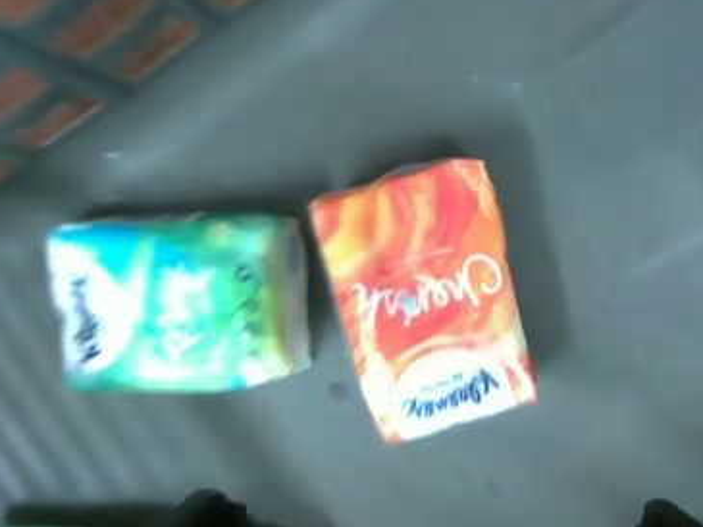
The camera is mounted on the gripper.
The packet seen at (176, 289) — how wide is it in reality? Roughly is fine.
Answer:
Roughly 2 inches.
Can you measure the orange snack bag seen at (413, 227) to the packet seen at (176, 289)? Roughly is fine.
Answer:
Roughly 3 inches.
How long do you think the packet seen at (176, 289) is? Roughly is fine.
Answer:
Roughly 3 inches.
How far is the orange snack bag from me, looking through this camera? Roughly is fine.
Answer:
Roughly 7 inches.
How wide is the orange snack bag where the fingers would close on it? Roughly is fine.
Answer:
Roughly 2 inches.
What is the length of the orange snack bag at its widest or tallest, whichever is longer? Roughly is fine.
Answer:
Roughly 3 inches.
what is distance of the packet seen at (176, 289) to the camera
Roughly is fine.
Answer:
Roughly 7 inches.
